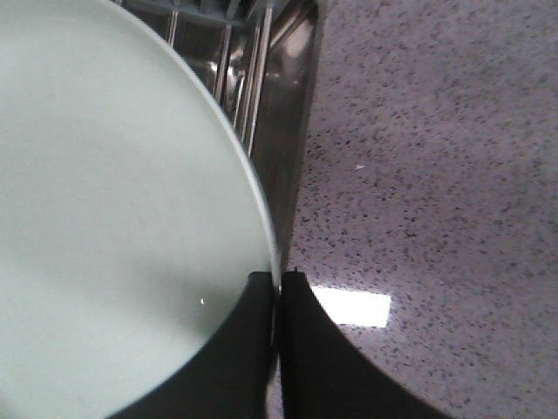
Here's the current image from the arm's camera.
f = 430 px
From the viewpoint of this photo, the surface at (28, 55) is 14 centimeters away.
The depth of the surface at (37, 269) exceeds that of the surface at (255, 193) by 4 centimeters.
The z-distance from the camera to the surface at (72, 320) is 16 centimeters.
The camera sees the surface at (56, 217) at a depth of 16 centimeters.
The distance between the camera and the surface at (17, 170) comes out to 16 centimeters.
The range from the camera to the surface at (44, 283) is 16 centimeters.
